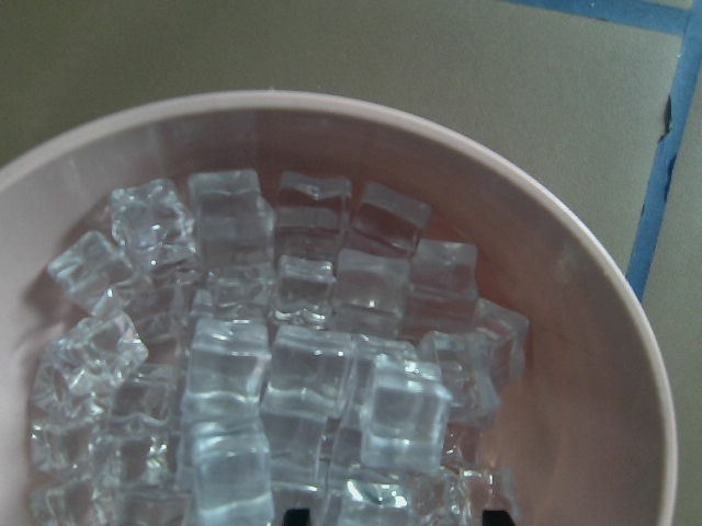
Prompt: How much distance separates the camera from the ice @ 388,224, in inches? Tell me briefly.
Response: 6.4 inches, roughly.

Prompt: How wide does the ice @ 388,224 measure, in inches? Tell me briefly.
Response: About 0.9 inches.

